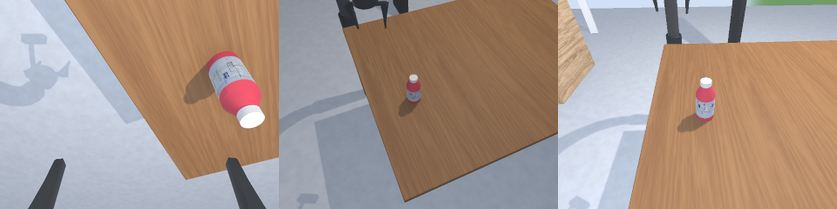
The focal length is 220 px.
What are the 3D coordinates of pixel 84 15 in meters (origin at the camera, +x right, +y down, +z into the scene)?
(-0.077, -0.127, 0.316)

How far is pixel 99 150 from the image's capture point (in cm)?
167.1

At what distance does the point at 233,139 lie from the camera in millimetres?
515

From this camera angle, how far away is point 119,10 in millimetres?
313

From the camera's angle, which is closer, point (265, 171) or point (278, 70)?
point (278, 70)

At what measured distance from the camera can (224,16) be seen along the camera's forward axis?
0.321m

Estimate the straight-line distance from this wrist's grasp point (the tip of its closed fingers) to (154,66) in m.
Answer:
0.273

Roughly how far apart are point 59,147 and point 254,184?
1763 millimetres

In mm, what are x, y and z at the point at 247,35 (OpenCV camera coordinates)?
(165, -106, 341)

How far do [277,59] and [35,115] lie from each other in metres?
1.367

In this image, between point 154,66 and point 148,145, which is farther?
point 148,145

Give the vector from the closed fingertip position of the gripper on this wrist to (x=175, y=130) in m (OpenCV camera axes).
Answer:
(0.076, 0.026, 0.368)

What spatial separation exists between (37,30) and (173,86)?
877 mm

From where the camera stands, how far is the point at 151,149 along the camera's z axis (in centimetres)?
167.5

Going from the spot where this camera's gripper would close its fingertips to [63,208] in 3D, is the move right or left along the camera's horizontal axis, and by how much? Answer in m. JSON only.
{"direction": "left", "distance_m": 0.799}

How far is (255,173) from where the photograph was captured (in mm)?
1949

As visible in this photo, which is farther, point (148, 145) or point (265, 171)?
point (265, 171)

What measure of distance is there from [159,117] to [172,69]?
0.119 m

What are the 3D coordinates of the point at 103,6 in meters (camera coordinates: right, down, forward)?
(-0.049, -0.135, 0.309)

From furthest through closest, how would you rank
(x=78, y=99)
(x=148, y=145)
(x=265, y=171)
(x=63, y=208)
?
(x=63, y=208) → (x=265, y=171) → (x=148, y=145) → (x=78, y=99)

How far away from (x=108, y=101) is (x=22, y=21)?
59.7 cm

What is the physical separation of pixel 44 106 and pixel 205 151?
1101mm

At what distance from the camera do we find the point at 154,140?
1.600 meters

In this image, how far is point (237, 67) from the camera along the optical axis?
0.325 meters

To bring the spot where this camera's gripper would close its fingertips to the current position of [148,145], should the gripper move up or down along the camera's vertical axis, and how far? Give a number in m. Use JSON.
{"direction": "down", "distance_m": 0.271}

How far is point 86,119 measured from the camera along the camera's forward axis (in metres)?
1.437

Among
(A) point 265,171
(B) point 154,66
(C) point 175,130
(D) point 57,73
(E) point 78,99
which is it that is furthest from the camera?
(A) point 265,171
